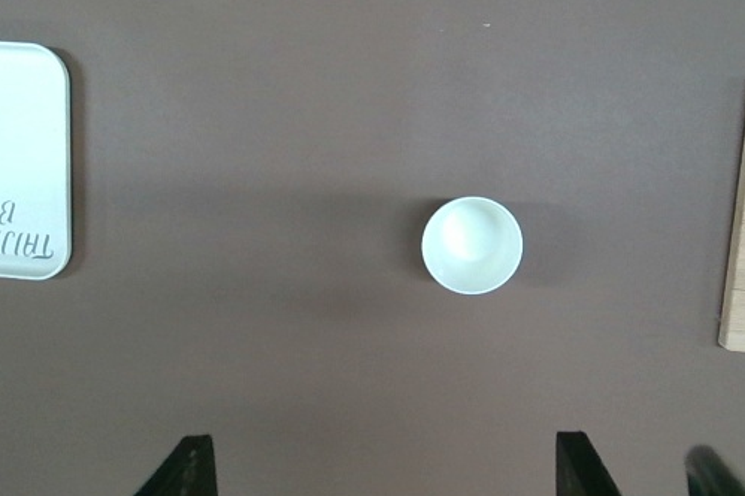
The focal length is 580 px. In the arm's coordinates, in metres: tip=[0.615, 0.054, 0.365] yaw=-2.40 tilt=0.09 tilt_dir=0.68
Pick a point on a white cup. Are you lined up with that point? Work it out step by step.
White cup: at (471, 236)
Going straight down, the gripper lands at: (442, 259)
Gap right in the image ≈ 0.023 m
Gap up in the image ≈ 0.014 m
Image right, in the arm's axes = (cos(yaw), sin(yaw)) = (cos(-2.40), sin(-2.40)) = (-0.737, -0.675)
Image up, in the arm's axes = (-sin(yaw), cos(yaw)) = (0.675, -0.737)
Move = gap right × image right + gap up × image up = 0.023 × (-0.737, -0.675) + 0.014 × (0.675, -0.737) = (-0.008, -0.026) m
Goal = tip + move = (0.615, 0.054) + (-0.008, -0.026) = (0.607, 0.028) m
Length of the move = √((-0.008)² + (-0.026)²) = 0.027 m
Lined up (within 0.02 m)? 0.027 ≥ 0.02, so no
